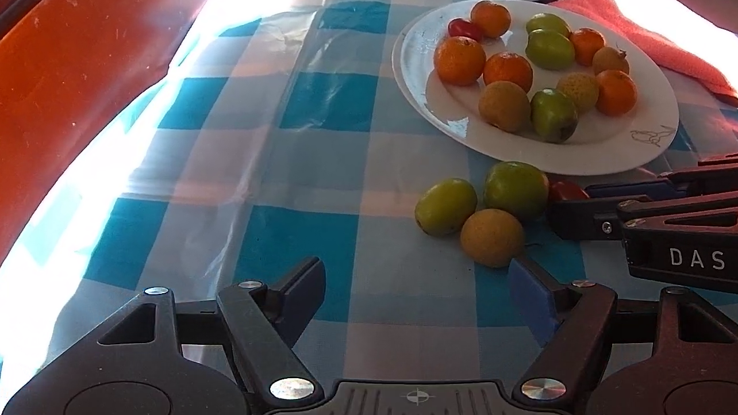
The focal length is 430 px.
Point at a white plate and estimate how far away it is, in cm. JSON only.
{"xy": [619, 160], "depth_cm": 22.5}
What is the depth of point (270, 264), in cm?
18.9
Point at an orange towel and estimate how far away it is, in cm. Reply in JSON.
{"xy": [677, 39], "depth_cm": 32.3}
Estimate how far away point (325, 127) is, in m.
0.250
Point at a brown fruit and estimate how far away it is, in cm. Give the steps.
Location: (492, 237)
Opposite edges: (459, 231), (525, 244)
Size in the image = √((525 − 459)² + (244 − 231)²) = 67 px
True size ≈ 3.0 cm
Depth = focal length × true size / size in the image = 430 × 3.0 / 67 = 19.3 cm
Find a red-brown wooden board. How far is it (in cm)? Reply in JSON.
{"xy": [73, 22], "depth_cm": 18.5}
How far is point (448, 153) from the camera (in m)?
0.242
